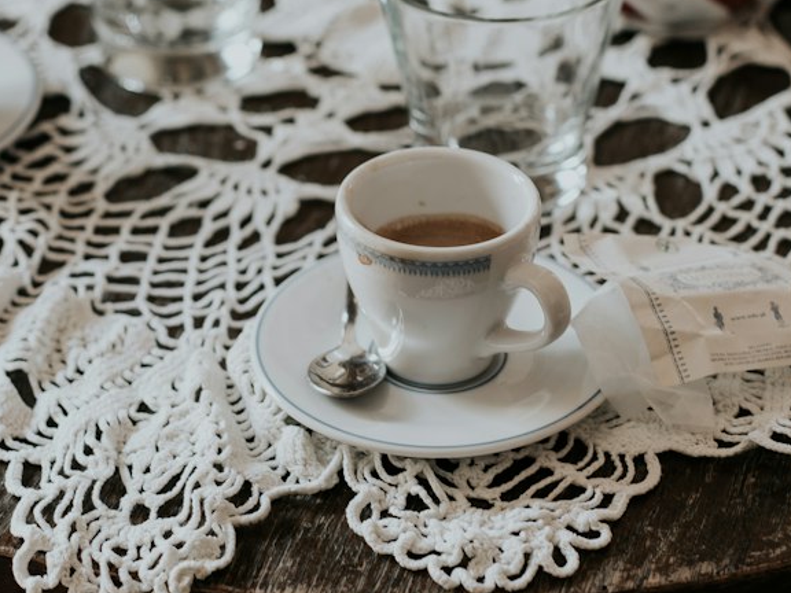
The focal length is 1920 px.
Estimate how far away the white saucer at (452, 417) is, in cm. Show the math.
Opposite edges: (258, 317), (588, 416)
True span: about 12.7 cm
Apparent span = sqrt((588 - 258)^2 + (416 - 317)^2) = 345 px
Depth = focal length * true span / apparent span = 1920 * 12.7 / 345 = 70.7 cm
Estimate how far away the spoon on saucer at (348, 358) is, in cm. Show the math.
Opposite edges: (354, 295), (312, 386)
True span: about 3.7 cm
Apparent span = sqrt((354 - 312)^2 + (386 - 295)^2) = 100 px
Depth = focal length * true span / apparent span = 1920 * 3.7 / 100 = 71.0 cm
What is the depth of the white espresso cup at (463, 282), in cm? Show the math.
Opposite edges: (407, 149), (474, 382)
True span: about 8.9 cm
Apparent span = sqrt((474 - 407)^2 + (382 - 149)^2) = 242 px
Depth = focal length * true span / apparent span = 1920 * 8.9 / 242 = 70.6 cm
